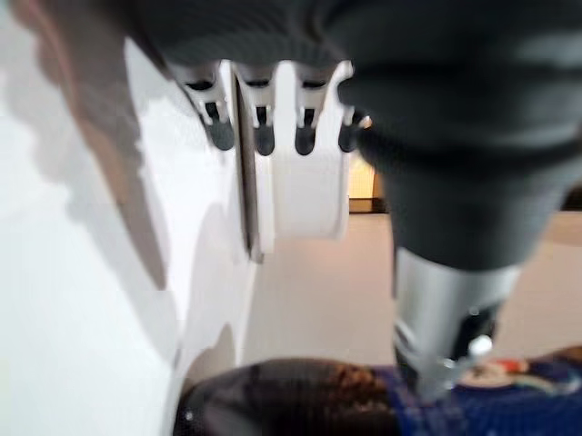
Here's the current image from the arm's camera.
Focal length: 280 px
depth of the spot at <119, 99> (cm): 8
the spot at <102, 24> depth from viewpoint (cm): 7
the spot at <119, 99> to the spot at <401, 331> straight line (cm): 11
